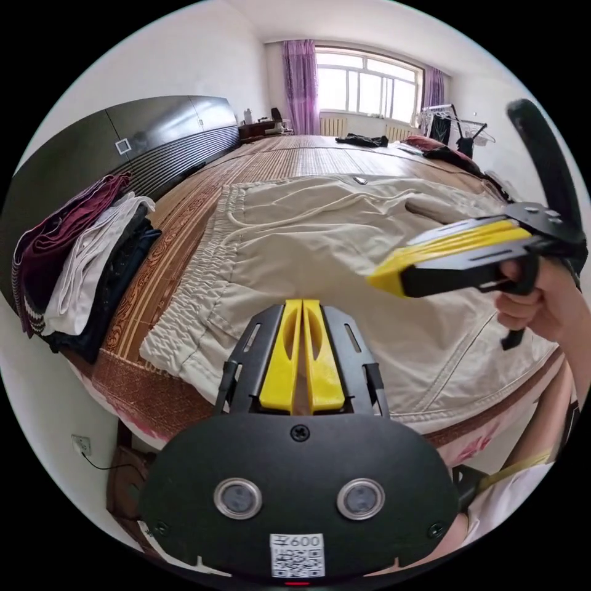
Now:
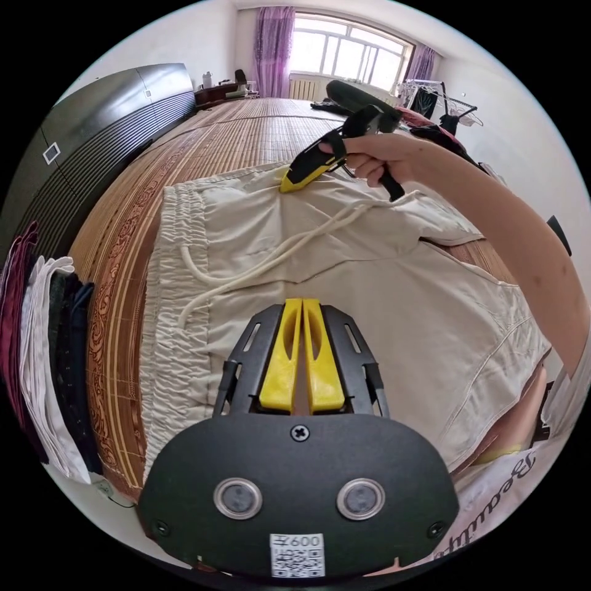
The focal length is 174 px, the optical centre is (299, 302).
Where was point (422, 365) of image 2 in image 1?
[387, 248]
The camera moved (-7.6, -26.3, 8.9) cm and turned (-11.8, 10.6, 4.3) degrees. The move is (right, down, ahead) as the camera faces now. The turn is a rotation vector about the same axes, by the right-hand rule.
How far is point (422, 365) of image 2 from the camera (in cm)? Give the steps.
Match in image 1: (387, 248)
Lens distortion: too large to triangulate
Depth ≈ 20.2 cm
